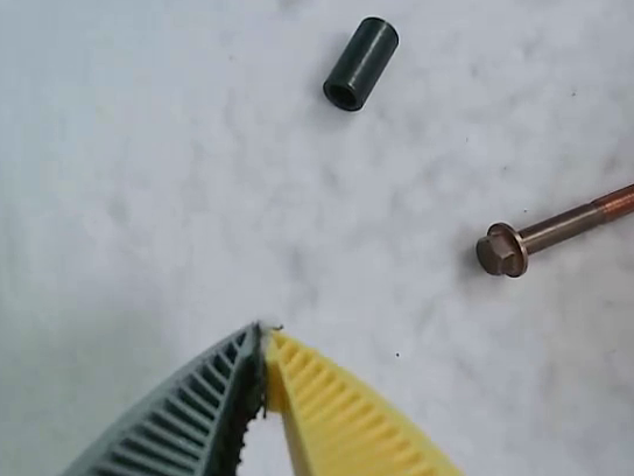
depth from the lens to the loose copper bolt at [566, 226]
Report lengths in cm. 17.9 centimeters.
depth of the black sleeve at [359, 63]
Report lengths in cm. 19.1 centimeters.
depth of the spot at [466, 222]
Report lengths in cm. 19.1 centimeters.
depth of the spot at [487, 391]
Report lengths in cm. 17.7 centimeters.
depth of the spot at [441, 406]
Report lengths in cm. 17.5 centimeters.
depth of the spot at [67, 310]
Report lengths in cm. 17.5 centimeters.
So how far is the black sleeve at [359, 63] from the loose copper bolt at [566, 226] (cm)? 9.0 centimeters.
